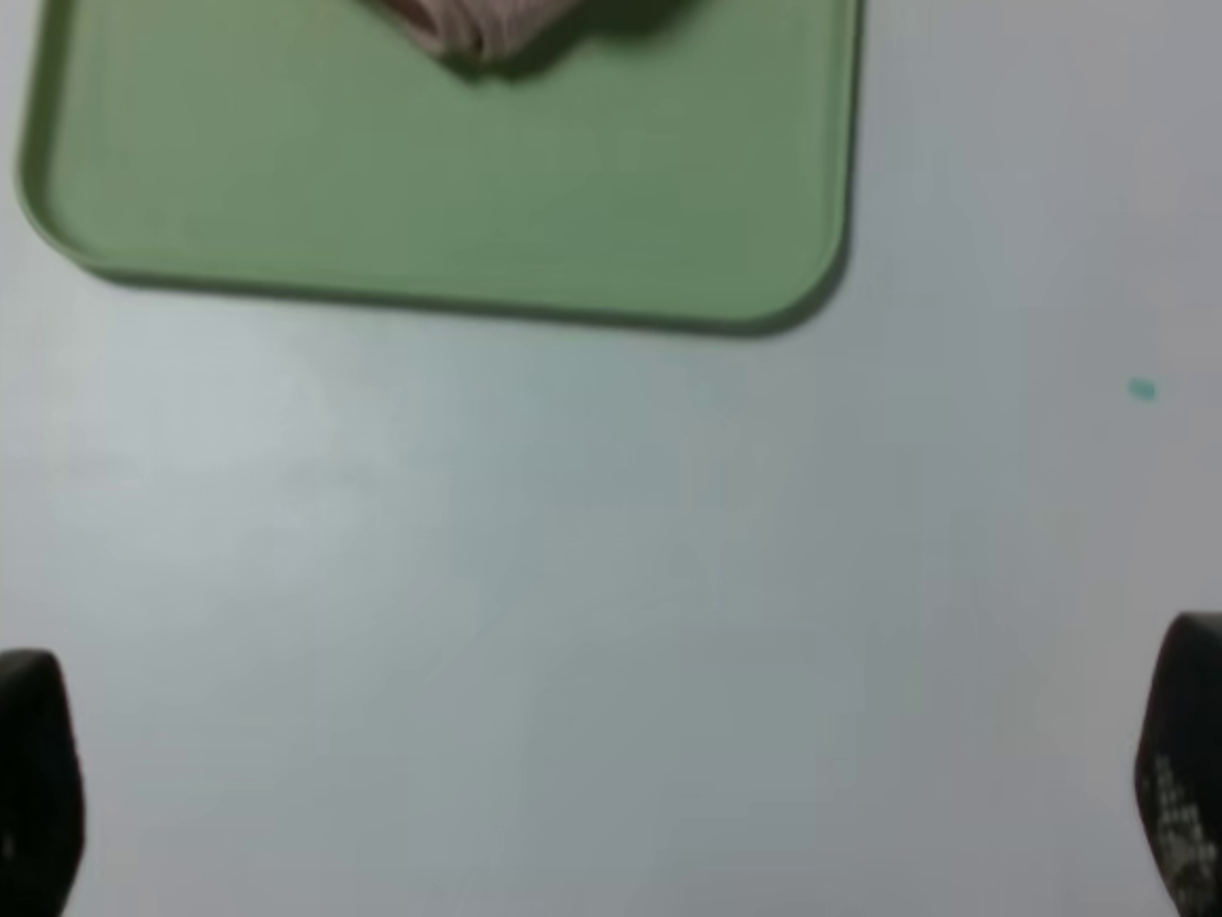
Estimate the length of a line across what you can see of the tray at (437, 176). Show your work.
Actual size ≈ 25.8 cm
Edges: (31, 70), (852, 120)
Size in pixels = √((852 − 31)² + (120 − 70)²) = 823 px
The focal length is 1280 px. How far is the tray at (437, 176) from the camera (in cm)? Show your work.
Depth = focal length × actual size ÷ size in pixels = 1280 × 25.8 ÷ 823 = 40.1 cm
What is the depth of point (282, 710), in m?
0.381
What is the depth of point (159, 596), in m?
0.387
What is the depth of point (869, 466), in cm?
38.8
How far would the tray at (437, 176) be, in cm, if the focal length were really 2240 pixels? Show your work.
Depth = focal length × actual size ÷ size in pixels = 2240 × 25.8 ÷ 823 = 70.2 cm
